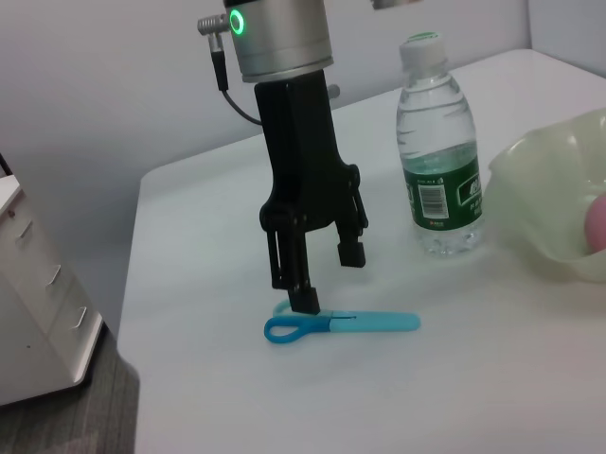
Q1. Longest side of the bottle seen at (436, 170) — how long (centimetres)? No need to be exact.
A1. 18 cm or so.

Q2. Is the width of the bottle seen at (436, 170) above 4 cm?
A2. yes

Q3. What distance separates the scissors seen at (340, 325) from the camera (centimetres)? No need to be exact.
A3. The depth is 44 cm.

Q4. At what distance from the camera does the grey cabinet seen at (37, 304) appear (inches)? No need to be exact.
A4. Close to 60 in.

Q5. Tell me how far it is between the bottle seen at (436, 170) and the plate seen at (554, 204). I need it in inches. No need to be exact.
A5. Looks like 5 in.

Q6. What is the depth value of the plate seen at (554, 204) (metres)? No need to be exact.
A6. It's roughly 0.49 m from the lens.

